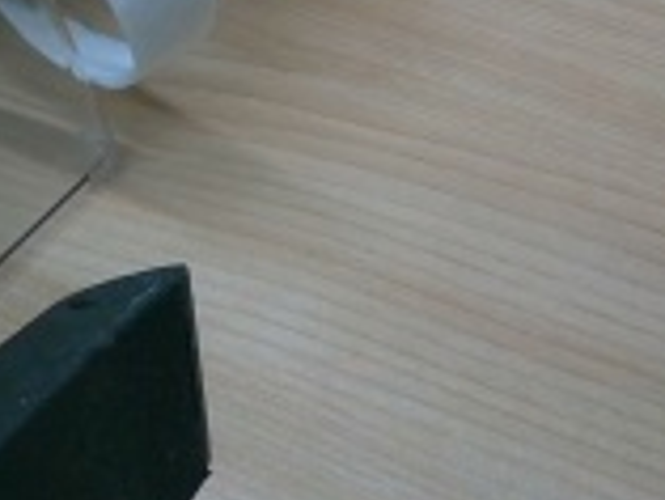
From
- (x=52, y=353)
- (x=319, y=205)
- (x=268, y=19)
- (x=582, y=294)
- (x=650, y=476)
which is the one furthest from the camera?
(x=268, y=19)

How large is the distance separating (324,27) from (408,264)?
0.316 ft

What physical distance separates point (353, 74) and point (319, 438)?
0.114 metres

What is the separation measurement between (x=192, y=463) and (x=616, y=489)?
101 millimetres

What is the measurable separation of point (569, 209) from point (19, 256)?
0.422 feet

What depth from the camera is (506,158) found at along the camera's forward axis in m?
0.232

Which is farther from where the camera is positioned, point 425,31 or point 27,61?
point 425,31

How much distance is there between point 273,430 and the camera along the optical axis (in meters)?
0.192

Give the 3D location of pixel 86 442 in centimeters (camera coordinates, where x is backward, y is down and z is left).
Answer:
(-8.0, 1.5, 1.9)

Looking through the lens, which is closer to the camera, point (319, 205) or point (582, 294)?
point (582, 294)

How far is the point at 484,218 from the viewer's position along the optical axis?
22.0 centimetres

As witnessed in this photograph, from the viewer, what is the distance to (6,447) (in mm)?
70

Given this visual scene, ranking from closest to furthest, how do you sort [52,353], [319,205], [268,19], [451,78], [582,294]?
1. [52,353]
2. [582,294]
3. [319,205]
4. [451,78]
5. [268,19]

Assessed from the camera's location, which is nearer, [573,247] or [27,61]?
[573,247]

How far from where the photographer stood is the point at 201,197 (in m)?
0.238

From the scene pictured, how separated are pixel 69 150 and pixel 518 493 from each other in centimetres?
14.7

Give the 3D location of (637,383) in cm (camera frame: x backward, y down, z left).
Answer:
(-18.4, 2.8, -6.3)

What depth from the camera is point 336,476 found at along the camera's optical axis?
18.2cm

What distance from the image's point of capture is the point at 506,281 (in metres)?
0.207

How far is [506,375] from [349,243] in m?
0.052

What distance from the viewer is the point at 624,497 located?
169 mm

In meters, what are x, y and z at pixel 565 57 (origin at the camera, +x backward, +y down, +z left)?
(-0.256, -0.055, -0.066)

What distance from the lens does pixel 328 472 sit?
18.3 cm
